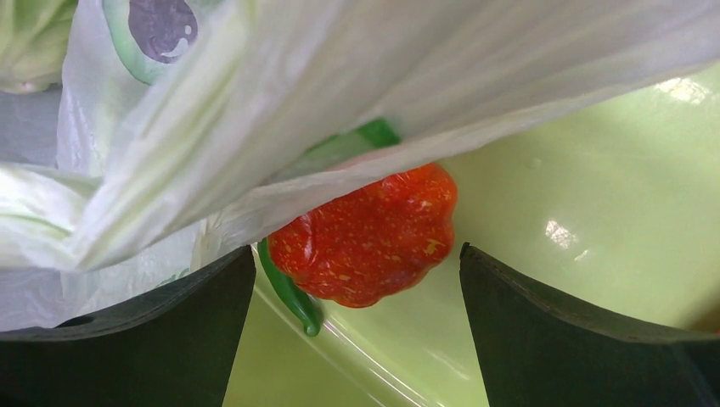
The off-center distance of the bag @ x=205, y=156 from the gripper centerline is 0.040 metres to the left.
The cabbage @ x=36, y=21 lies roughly 0.185 metres from the fingertips.
